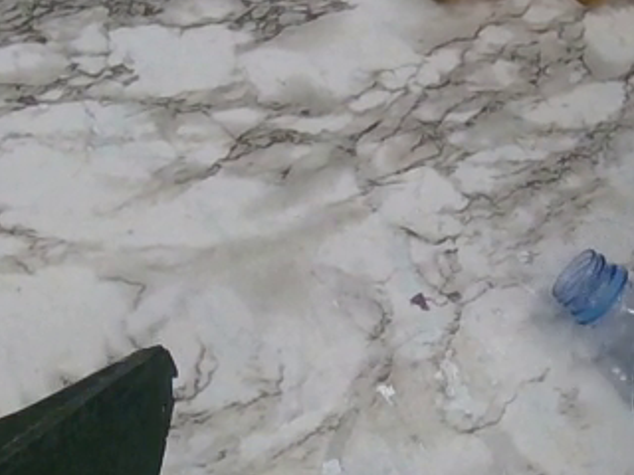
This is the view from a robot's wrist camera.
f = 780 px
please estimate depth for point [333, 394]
I'd estimate 0.322 m.
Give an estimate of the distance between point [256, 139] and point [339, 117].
approx 0.044 m
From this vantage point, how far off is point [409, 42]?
0.418 m from the camera.
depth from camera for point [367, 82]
Looks like 0.400 m.
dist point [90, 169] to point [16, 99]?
I'd say 0.044 m.
